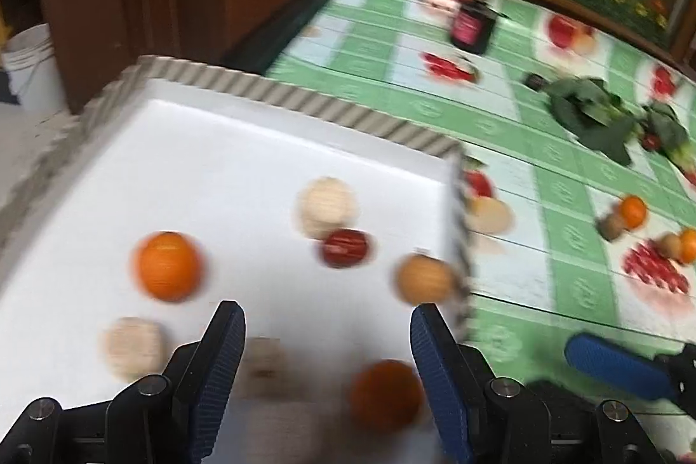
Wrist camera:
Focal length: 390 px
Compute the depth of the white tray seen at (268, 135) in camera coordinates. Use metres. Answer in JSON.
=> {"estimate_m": 0.252}
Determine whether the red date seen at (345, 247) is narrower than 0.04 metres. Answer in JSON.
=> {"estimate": true}
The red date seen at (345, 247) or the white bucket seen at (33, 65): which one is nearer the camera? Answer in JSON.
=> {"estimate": "red date"}
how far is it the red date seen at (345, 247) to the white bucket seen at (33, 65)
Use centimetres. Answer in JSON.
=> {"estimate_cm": 170.2}
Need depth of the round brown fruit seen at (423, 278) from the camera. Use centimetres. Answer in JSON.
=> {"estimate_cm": 18.1}
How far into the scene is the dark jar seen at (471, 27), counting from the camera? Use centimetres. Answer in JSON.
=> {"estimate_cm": 40.3}
